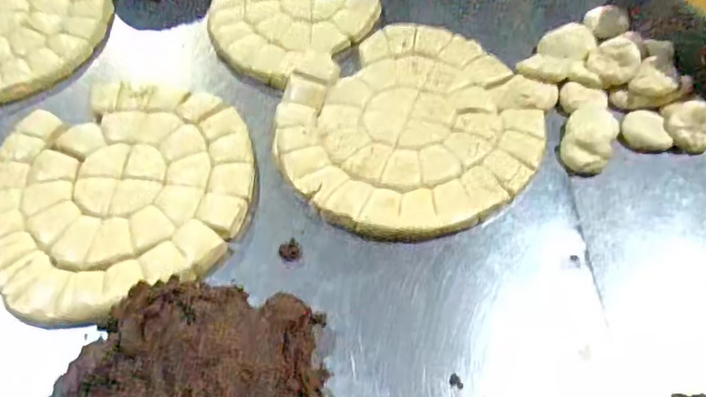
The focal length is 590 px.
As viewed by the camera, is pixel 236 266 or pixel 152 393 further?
pixel 236 266

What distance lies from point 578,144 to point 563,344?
0.257 m

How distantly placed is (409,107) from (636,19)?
1.282 ft

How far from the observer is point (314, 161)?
732 mm

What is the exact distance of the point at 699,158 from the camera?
76.7 cm

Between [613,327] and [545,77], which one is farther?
[545,77]

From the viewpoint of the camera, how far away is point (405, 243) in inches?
26.86

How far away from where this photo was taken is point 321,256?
2.225 feet

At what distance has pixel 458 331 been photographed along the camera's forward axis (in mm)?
621

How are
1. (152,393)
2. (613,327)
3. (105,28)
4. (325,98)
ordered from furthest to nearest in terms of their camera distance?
(105,28), (325,98), (613,327), (152,393)

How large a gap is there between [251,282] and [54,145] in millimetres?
333

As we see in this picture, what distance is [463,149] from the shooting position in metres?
0.740

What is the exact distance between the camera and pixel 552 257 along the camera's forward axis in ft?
2.262

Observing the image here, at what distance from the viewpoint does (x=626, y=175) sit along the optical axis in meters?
0.752

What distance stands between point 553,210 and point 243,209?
0.380 m

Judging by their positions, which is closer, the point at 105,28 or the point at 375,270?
the point at 375,270

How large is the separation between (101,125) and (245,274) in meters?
0.299

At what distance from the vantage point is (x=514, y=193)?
0.713 metres

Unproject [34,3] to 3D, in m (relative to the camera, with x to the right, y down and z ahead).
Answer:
(-0.495, -0.303, 0.914)

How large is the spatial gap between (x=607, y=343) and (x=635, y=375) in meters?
0.040

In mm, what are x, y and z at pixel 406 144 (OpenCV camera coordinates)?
(68, -69, 746)

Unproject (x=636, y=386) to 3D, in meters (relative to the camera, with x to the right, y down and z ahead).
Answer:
(0.287, 0.190, 0.597)

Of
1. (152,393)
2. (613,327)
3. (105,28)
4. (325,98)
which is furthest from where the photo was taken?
(105,28)
